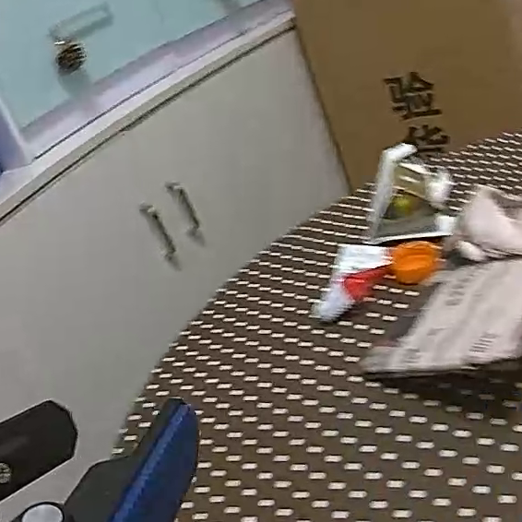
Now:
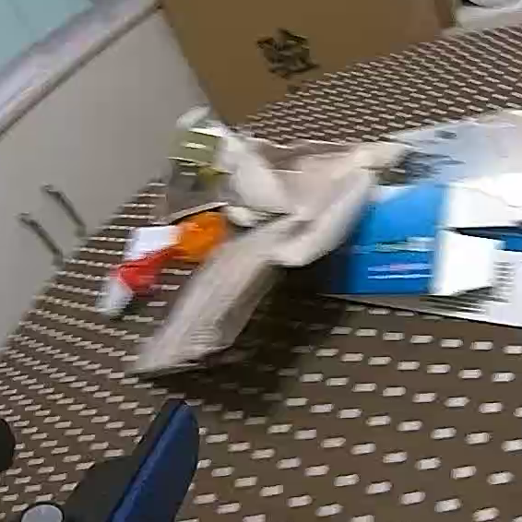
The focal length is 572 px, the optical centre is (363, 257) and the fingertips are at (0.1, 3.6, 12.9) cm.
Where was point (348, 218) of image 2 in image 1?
out of view
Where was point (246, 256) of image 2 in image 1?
[507, 287]
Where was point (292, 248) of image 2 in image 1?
out of view
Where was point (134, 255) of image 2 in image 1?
[344, 268]
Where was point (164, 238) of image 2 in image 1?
[374, 257]
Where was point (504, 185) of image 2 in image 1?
out of view
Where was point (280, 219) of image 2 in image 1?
out of view
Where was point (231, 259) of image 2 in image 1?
[483, 287]
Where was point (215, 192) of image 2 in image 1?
[421, 223]
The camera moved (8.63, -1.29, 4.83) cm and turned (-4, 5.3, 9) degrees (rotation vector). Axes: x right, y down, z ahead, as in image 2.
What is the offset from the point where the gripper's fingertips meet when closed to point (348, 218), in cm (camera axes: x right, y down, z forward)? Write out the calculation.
Match in image 1: out of view, so can't triangulate
Depth by eye ≈ 21.8 cm
Right of the camera = (x − centre x) × depth / focal length = (348 − 363) × 21.8 / 572 = -0.6 cm
Down from the camera = (y − centre y) × depth / focal length = (218 − 257) × 21.8 / 572 = -1.5 cm
Offset = (right, down, depth) − fingertips = (-0.6, -1.5, 21.8) − (0.1, 3.6, 12.9) = (-0.7, -5.1, 8.9) cm
Between the fingers? no
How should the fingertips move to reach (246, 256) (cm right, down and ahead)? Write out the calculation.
Match in image 1: (507, 287)
Lens distortion: small
With the camera's turn undone = (507, 287) rotated by (4, -5.3, -9) degrees = (452, 229)
Disparity in x = 452 − 246 = 206 px
Pixels from centre = 452 − 363 = 89 px
Depth = (focal length × move right − pixels from centre × move ahead) / disparity = (572 × 8.63 − 89 × 4.83) / 206 = (4936.36 − 429.87) / 206 = 4506.49 / 206 = 21.9 cm
Right of the camera = (x − centre x) × depth / focal length = (246 − 363) × 21.9 / 572 = -4.5 cm
Down from the camera = (y − centre y) × depth / focal length = (256 − 257) × 21.9 / 572 = 0.0 cm
Offset = (right, down, depth) − fingertips = (-4.5, 0.0, 21.9) − (0.1, 3.6, 12.9) = (-4.6, -3.6, 9.0) cm
Between the fingers? no
